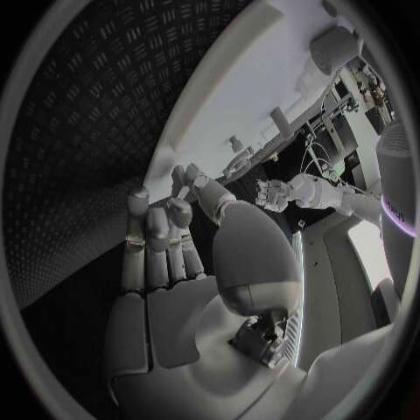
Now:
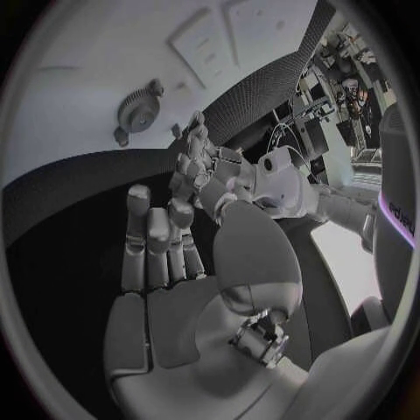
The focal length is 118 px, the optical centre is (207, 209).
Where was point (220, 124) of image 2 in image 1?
[267, 148]
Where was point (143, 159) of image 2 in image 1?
[221, 180]
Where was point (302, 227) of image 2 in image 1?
[339, 226]
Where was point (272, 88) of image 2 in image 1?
[303, 117]
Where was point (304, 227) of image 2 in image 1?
[341, 226]
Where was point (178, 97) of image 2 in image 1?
[254, 148]
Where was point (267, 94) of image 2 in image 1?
[299, 121]
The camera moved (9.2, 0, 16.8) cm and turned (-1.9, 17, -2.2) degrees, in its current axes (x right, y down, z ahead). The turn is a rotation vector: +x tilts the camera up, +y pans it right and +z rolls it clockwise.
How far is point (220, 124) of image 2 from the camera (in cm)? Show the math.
In image 1: (267, 148)
Lens distortion: too large to triangulate
Depth: about 36.8 cm
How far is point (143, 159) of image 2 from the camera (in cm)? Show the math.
In image 1: (221, 180)
Lens distortion: too large to triangulate
Depth: about 27.5 cm
